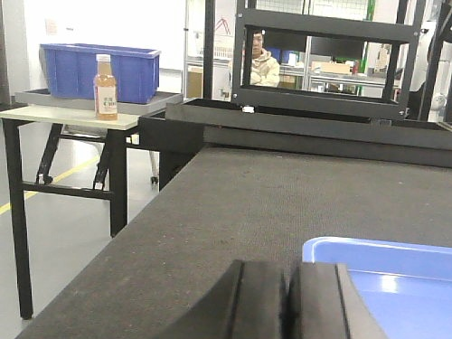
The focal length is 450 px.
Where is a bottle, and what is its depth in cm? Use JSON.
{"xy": [105, 81], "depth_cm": 114.6}
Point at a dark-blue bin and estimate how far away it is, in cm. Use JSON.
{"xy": [70, 62], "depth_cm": 124.0}
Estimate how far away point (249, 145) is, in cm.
103.6
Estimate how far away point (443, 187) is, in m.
0.863
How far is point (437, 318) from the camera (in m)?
0.418
